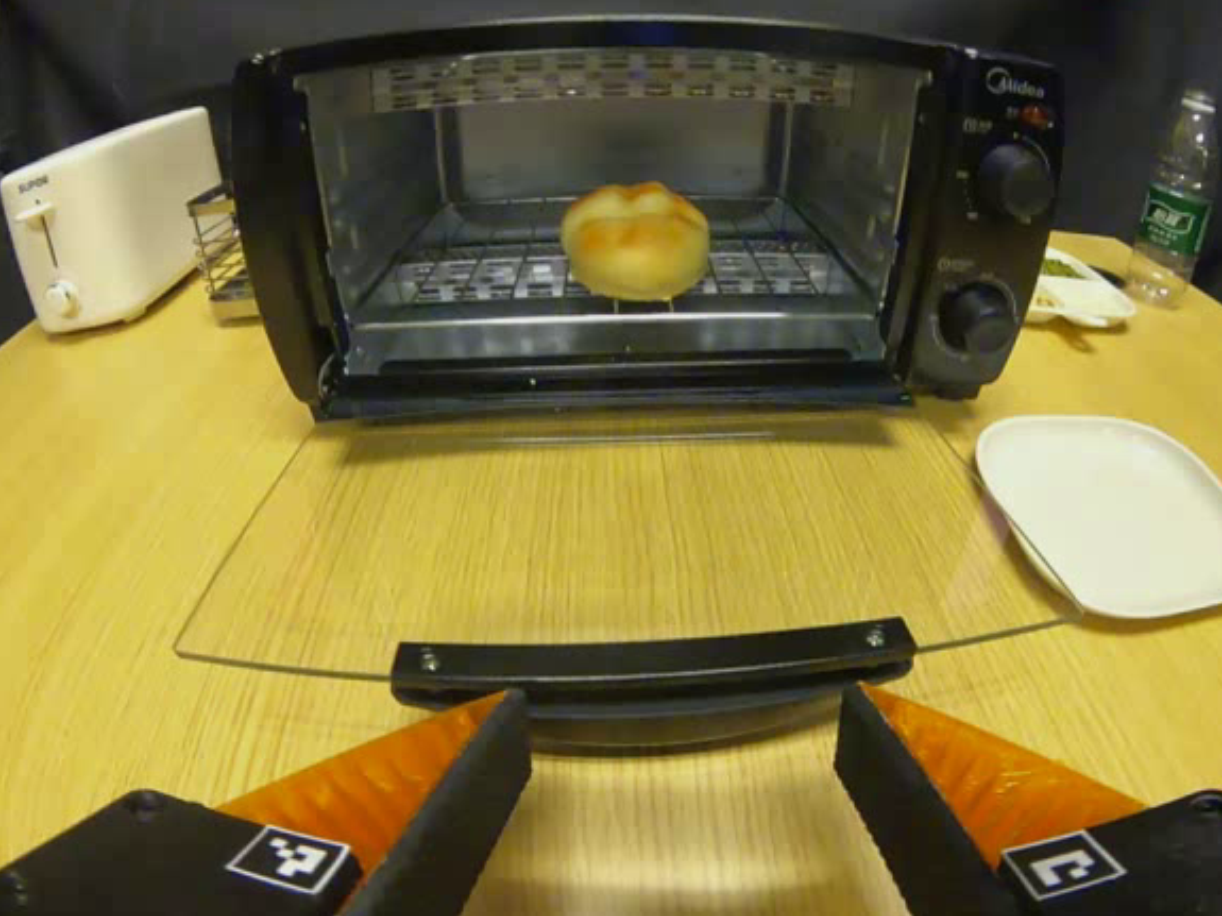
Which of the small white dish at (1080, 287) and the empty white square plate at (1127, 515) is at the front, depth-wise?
the empty white square plate

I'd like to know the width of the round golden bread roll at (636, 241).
2.5 in

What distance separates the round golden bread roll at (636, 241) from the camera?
10.8 in

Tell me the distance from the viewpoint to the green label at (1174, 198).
15.7 in

